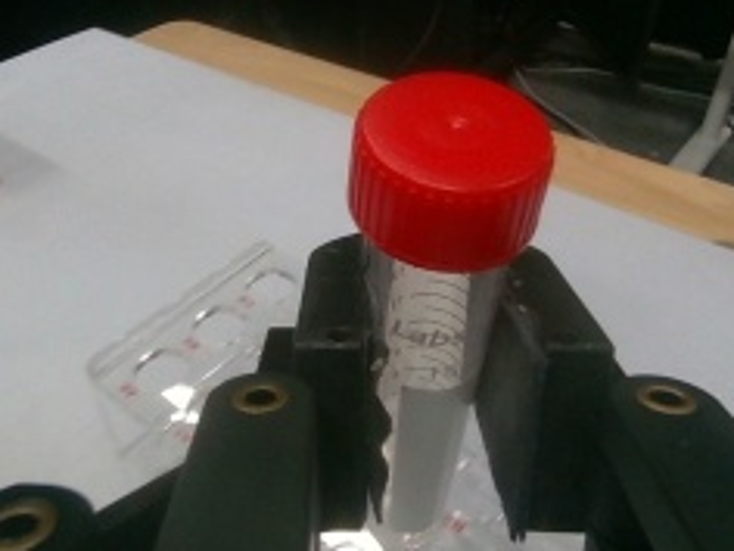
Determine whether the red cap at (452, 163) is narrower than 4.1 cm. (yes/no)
yes
